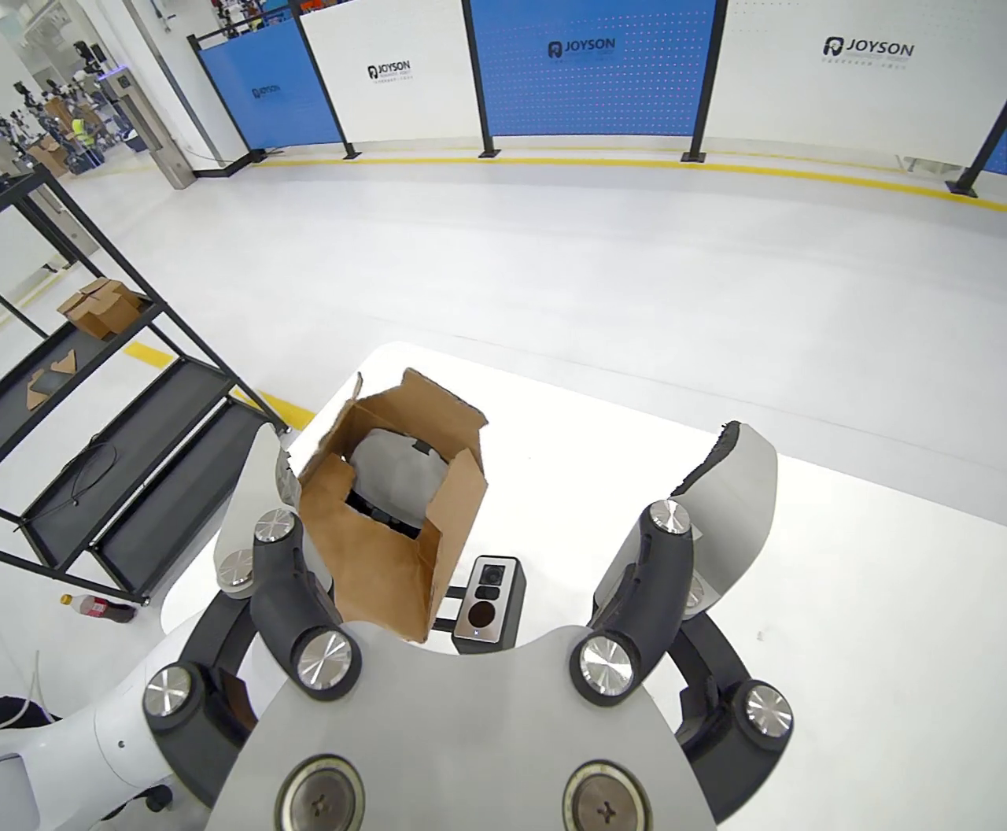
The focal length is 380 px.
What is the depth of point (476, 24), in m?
2.123
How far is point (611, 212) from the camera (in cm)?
205.6
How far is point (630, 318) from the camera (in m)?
1.557
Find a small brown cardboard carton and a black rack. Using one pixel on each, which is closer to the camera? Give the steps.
Small brown cardboard carton: pixel (382, 566), depth ≈ 17.6 cm
Black rack: pixel (162, 431), depth ≈ 113.9 cm
Comparison: 17.6 < 113.9
Closer: small brown cardboard carton
